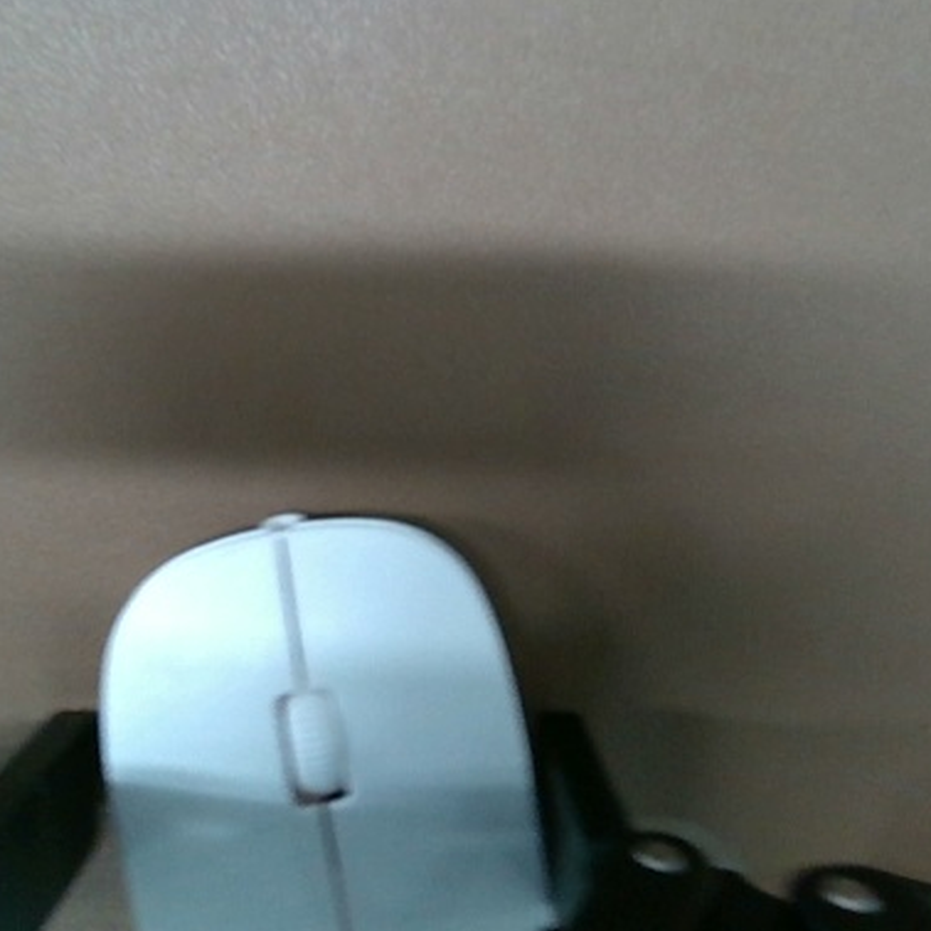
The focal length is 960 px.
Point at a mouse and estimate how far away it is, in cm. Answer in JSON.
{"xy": [314, 749], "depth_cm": 13.1}
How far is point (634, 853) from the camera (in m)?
0.112
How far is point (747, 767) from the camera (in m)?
0.159
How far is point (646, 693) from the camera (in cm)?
15.4
